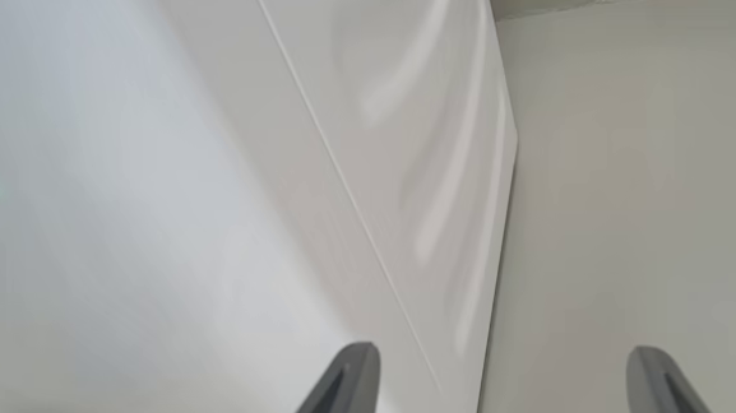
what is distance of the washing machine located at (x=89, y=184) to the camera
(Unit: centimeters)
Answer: approximately 24.0 cm
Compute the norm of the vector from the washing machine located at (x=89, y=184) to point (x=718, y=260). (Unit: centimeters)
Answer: approximately 45.0 cm
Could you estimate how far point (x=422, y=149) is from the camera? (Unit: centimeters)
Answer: approximately 37.6 cm
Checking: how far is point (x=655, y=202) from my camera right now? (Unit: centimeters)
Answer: approximately 55.2 cm
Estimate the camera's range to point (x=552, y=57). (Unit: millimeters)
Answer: approximately 805 mm
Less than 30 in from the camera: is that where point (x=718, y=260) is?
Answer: yes
